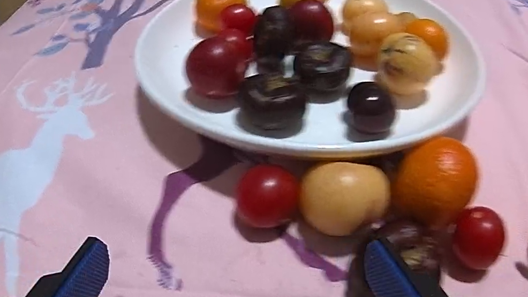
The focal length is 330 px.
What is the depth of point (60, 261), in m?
0.150
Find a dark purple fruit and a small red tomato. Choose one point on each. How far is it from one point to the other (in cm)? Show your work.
Dark purple fruit: at (369, 101), depth ≈ 16.2 cm
Small red tomato: at (268, 191), depth ≈ 14.3 cm
Difference in the image plane ≈ 7.1 cm
Depth difference = 16.2 - 14.3 = 1.9 cm
Total distance = √(difference in the image plane² + depth difference²) = √(7.1² + 1.9²) = 7.3 cm
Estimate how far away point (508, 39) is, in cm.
24.6
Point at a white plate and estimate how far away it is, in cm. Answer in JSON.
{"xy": [167, 39], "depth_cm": 25.3}
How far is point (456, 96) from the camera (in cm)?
17.5
